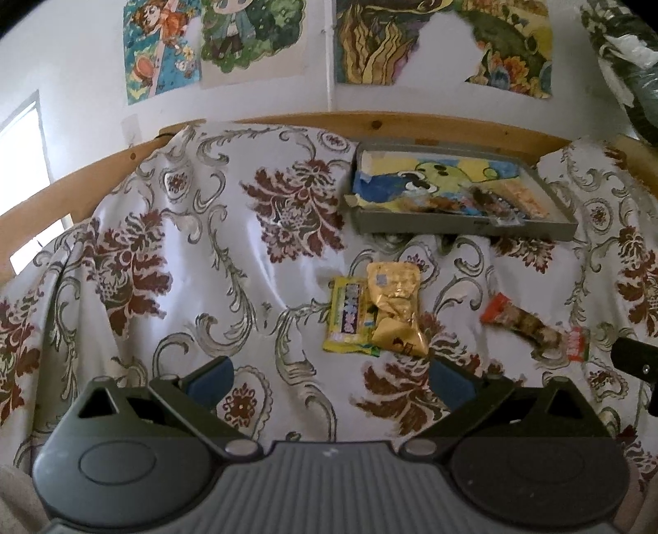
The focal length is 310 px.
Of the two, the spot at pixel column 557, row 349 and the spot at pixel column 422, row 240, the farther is the spot at pixel column 422, row 240.
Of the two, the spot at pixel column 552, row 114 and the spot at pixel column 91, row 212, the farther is the spot at pixel column 552, row 114.
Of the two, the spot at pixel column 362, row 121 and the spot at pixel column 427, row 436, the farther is the spot at pixel column 362, row 121.
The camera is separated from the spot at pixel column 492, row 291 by 353 mm.
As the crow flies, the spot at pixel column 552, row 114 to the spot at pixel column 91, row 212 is 997 mm.
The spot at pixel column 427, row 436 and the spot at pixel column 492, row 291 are 344 mm apart.
